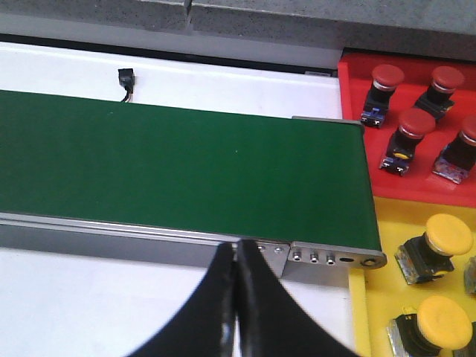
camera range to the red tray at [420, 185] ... 17.0 in
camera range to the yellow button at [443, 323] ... 10.4 in
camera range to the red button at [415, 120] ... 15.4 in
